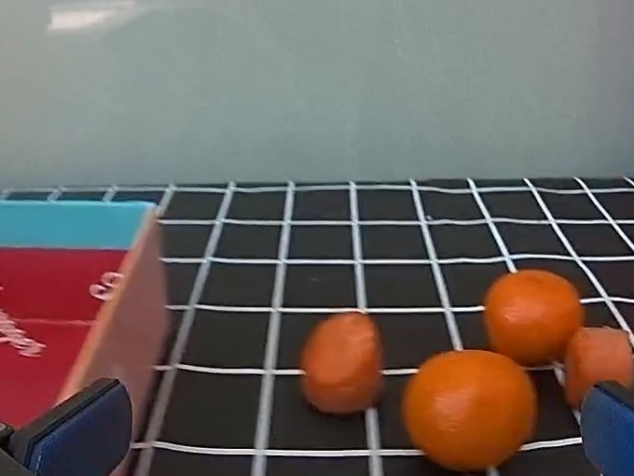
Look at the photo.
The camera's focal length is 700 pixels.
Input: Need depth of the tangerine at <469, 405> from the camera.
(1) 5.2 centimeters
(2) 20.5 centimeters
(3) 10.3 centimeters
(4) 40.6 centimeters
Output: 2
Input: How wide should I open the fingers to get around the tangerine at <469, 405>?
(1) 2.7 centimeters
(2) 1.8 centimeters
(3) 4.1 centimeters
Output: 3
